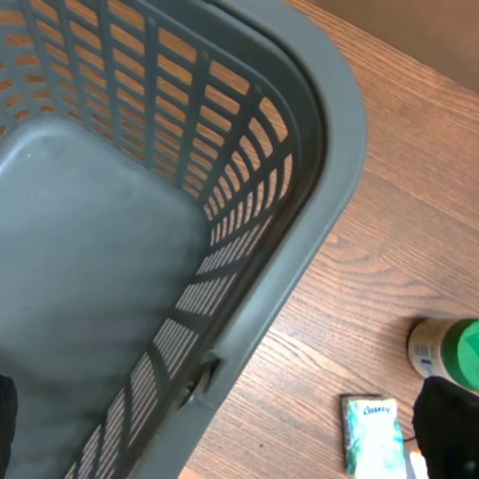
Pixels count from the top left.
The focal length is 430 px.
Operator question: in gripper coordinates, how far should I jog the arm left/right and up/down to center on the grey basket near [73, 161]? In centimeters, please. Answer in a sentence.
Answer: It's 13.8 cm to the left and 4.8 cm down in the gripper's frame.
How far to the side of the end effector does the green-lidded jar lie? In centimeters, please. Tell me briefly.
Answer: 22.5 cm to the right, roughly.
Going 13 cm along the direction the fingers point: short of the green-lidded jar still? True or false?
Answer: True.
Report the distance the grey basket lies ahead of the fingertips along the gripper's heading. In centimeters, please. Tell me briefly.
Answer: That'd be 35.6 cm.
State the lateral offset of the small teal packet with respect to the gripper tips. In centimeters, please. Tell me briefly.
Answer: Around 15.7 cm to the right.
